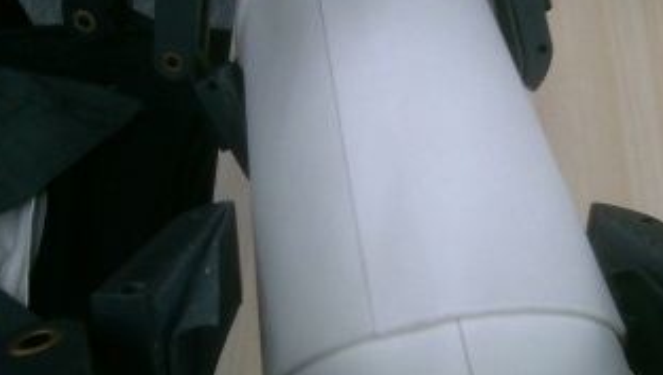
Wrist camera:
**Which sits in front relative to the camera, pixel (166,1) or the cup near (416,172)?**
the cup near (416,172)

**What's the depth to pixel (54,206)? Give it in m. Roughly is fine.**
0.29 m

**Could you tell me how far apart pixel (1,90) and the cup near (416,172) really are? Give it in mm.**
326 mm

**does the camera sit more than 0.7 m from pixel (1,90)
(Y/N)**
N

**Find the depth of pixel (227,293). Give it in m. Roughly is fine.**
0.08 m

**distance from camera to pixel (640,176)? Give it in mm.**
206 mm

